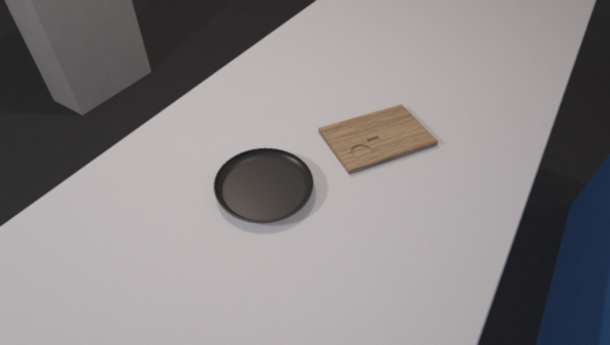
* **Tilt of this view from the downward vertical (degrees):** 44
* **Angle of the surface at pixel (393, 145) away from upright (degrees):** 90
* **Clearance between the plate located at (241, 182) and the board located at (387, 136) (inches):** 2.1
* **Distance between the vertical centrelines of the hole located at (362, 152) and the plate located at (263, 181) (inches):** 6.3
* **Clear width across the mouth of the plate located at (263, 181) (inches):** 5.4
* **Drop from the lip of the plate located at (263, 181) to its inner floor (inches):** 0.4
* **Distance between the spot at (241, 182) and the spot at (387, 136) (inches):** 9.5
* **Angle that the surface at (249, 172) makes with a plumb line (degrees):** 90
